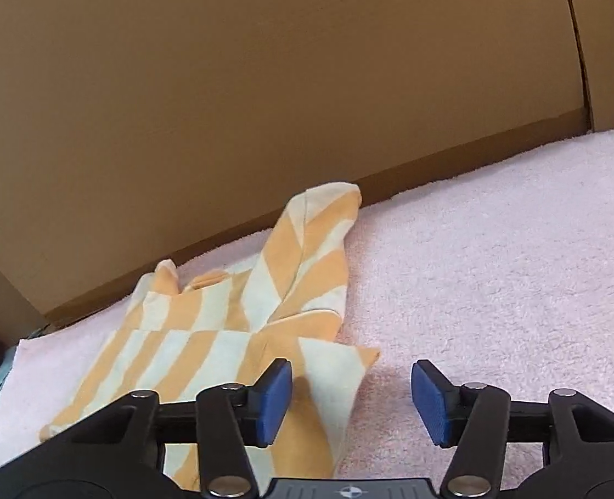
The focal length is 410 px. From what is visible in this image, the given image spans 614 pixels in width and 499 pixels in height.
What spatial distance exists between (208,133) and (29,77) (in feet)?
0.631

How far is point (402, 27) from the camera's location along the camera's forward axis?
0.804 feet

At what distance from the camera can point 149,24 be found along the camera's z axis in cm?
26.0

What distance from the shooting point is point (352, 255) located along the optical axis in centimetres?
27.7

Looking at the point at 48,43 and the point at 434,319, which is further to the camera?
the point at 48,43

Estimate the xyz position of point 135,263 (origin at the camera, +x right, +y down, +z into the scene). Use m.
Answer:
(-0.180, 0.013, 0.399)

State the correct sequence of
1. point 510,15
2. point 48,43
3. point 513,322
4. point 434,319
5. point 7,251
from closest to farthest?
point 513,322, point 434,319, point 510,15, point 48,43, point 7,251

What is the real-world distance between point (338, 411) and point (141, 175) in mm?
282

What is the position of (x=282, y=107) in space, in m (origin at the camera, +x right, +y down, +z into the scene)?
(-0.020, -0.106, 0.292)

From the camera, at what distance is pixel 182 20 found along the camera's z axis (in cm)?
25.8

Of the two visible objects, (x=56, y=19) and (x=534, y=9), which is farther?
(x=56, y=19)

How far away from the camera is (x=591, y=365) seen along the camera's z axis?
12.9 cm

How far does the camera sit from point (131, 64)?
0.279 meters

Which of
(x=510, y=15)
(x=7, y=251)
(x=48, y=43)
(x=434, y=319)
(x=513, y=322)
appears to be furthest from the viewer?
(x=7, y=251)

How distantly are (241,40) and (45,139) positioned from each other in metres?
0.213

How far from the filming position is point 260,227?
362 mm

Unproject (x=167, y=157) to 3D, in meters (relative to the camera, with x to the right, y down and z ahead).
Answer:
(-0.119, -0.078, 0.326)

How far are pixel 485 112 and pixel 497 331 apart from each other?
0.596ft

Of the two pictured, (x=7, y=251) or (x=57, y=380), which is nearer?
(x=57, y=380)

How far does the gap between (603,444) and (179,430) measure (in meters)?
0.091

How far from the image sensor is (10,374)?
417mm

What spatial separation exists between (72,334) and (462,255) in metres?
0.432

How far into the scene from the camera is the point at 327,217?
288mm
